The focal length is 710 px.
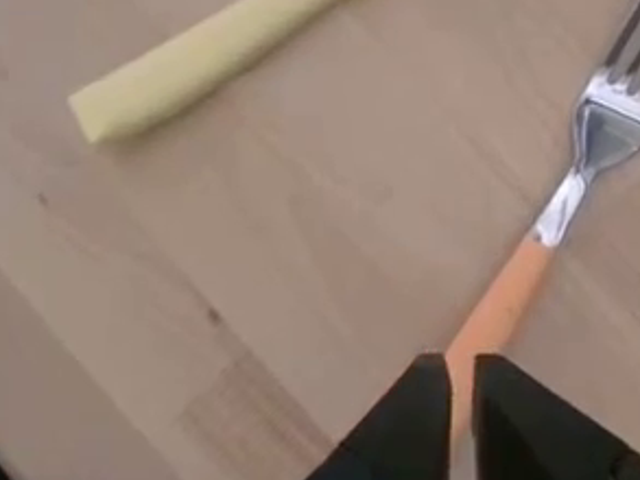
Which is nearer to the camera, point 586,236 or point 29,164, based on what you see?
point 586,236

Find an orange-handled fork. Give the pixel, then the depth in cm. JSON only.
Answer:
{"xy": [612, 112], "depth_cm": 19.9}

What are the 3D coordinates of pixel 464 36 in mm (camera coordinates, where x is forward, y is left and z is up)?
(210, -43, 61)

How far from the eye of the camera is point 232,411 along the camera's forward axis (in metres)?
0.226

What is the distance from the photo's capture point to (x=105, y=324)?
23.7 cm

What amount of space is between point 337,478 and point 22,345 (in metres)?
0.206

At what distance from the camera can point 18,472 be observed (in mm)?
245

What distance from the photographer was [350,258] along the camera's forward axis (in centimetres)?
21.8

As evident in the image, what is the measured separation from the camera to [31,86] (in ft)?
0.794

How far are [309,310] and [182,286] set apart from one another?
1.65 inches

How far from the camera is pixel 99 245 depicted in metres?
0.237

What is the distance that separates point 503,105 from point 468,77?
0.044 feet

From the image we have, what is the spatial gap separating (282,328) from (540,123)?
0.327 feet

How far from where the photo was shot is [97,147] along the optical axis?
0.778 feet

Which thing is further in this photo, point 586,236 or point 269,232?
point 269,232

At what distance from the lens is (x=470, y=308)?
20.9cm

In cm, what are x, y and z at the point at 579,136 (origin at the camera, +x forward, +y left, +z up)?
(20.2, -7.6, 3.0)

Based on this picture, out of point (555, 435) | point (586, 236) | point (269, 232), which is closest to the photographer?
point (555, 435)
